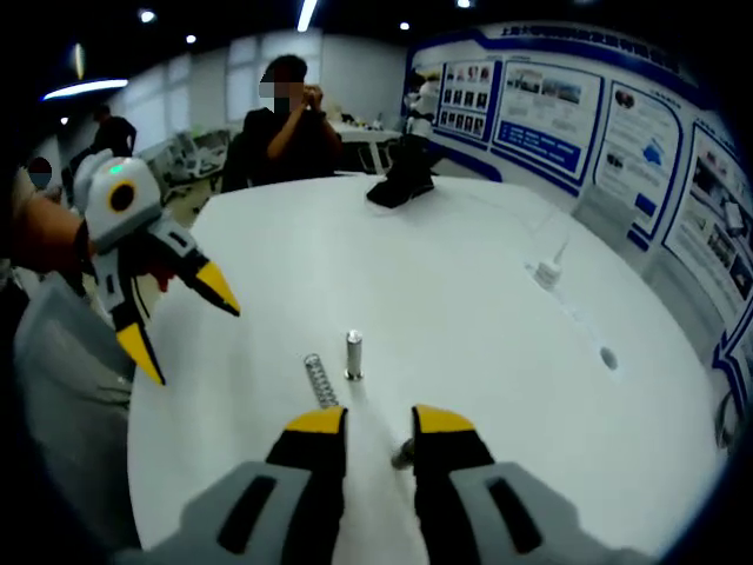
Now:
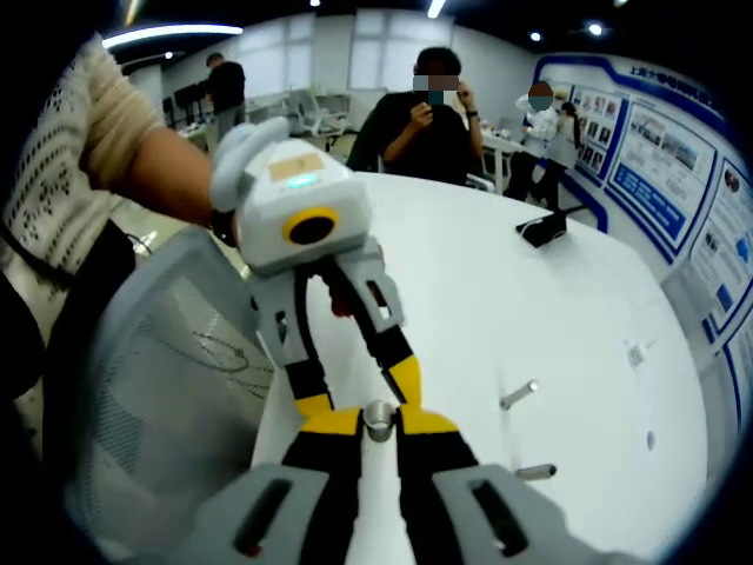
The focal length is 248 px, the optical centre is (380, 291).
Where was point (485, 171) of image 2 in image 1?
[365, 167]
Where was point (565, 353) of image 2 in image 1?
[435, 297]
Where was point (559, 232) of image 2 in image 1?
[421, 188]
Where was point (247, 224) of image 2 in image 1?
moved
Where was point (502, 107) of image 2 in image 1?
[377, 103]
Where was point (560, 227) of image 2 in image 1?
[422, 184]
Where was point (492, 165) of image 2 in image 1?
[370, 159]
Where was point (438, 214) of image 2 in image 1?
[280, 210]
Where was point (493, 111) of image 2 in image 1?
[367, 108]
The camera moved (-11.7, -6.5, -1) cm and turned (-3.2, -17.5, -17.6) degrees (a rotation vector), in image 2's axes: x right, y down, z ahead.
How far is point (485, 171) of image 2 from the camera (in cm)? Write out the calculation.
In image 1: (365, 167)
Lens distortion: too large to triangulate
Depth by eye ≈ 195.8 cm
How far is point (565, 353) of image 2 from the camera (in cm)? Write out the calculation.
In image 1: (435, 297)
Lens distortion: too large to triangulate
Depth by eye ≈ 27.9 cm
